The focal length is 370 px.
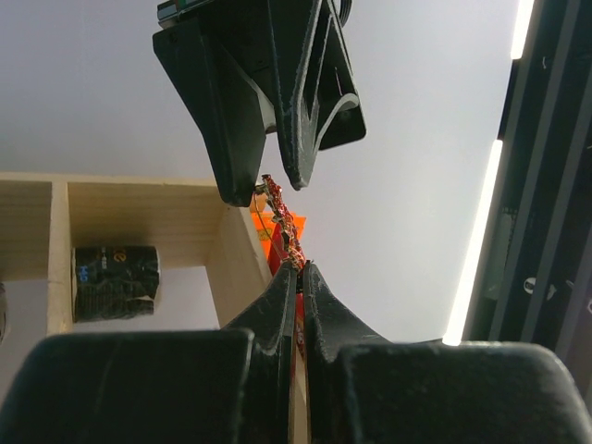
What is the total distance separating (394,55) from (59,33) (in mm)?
584

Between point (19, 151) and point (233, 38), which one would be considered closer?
point (233, 38)

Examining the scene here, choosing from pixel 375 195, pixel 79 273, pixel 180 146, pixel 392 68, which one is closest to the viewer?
pixel 79 273

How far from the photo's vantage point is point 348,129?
0.869ft

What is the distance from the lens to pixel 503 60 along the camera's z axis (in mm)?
905

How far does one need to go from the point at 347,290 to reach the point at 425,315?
338mm

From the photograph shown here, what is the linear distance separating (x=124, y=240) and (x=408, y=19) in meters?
0.680

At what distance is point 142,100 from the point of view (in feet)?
1.812

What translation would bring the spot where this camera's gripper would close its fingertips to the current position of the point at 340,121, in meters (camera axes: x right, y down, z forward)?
(0.029, -0.095, 0.114)

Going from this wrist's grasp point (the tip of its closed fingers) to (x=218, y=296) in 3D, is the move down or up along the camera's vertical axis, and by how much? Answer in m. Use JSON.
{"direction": "down", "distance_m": 0.093}

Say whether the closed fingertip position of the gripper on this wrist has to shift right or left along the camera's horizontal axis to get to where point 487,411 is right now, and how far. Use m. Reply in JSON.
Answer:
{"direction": "right", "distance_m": 0.017}

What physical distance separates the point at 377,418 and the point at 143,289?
19.51 inches

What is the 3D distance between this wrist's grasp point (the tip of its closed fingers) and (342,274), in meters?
0.727

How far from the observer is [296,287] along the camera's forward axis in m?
0.118

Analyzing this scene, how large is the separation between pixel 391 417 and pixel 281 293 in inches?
3.10

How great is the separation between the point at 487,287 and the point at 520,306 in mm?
148

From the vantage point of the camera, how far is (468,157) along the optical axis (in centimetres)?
95.4

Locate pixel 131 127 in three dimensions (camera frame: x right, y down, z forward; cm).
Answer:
(-26.3, -15.4, 55.5)

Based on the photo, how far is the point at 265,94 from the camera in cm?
20.7

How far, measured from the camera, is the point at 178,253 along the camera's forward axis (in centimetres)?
58.1

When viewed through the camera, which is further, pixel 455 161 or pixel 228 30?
pixel 455 161

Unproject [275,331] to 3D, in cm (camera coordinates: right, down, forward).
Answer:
(-0.6, 2.3, 8.0)

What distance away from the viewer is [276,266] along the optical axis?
44.8 cm

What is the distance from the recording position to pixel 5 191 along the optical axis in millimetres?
393

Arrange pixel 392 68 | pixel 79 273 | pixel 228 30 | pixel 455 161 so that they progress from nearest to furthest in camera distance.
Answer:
pixel 228 30 → pixel 79 273 → pixel 392 68 → pixel 455 161

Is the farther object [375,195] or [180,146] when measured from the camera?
[375,195]

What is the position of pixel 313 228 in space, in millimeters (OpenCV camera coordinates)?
(21, 3, 781)
